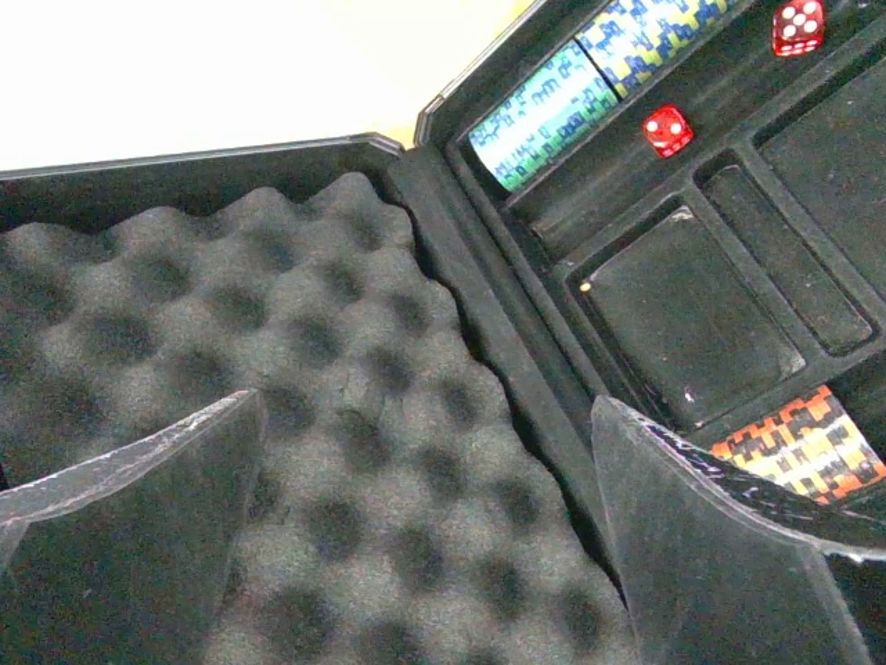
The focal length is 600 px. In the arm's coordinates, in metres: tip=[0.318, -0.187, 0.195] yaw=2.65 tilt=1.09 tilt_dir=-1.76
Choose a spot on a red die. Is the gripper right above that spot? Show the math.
Red die: pixel (796, 35)
Spot straight below the gripper: (611, 410)
Error right in the image ≈ 0.090 m
Error up in the image ≈ 0.160 m
Image right, in the arm's axes = (cos(yaw), sin(yaw)) = (cos(2.65), sin(2.65)) = (-0.882, 0.472)
Image up, in the arm's axes = (-sin(yaw), cos(yaw)) = (-0.472, -0.882)
Move = error right · image right + error up · image up = 0.090 · (-0.882, 0.472) + 0.160 · (-0.472, -0.882) = (-0.155, -0.099) m
Target = tip + move = (0.318, -0.187) + (-0.155, -0.099) = (0.163, -0.286) m
Distance to move = √((-0.155)² + (-0.099)²) = 0.184 m
Lined up (within 0.02 m)? 0.184 ≥ 0.02, so no
